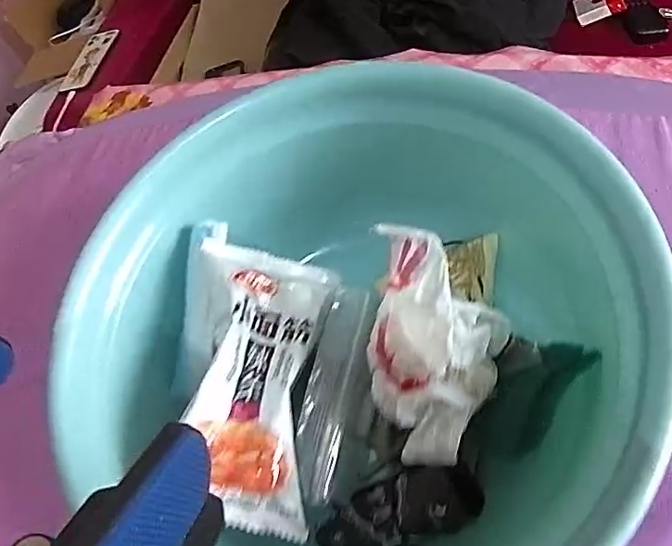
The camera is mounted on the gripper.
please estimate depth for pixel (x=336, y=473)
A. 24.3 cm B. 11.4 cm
A

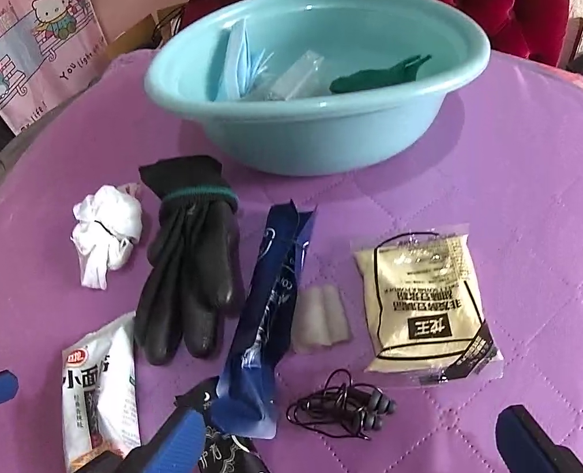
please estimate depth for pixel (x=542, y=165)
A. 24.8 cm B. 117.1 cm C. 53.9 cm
A

